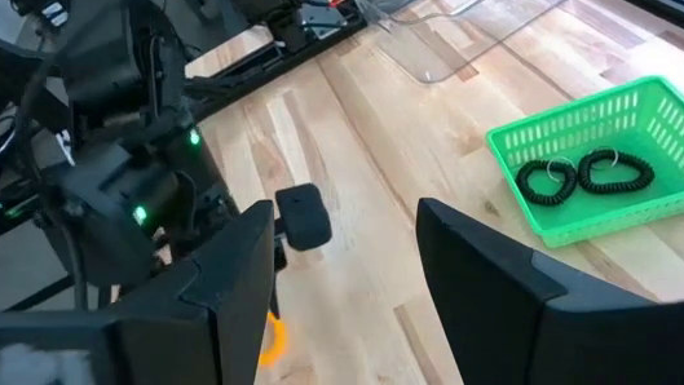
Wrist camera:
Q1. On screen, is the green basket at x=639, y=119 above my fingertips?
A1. Yes.

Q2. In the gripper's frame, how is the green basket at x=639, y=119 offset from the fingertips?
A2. 0.289 meters to the right, 0.052 meters down, 0.275 meters forward.

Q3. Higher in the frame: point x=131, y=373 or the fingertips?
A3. The fingertips.

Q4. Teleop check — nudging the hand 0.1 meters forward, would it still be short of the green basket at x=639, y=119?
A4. Yes.

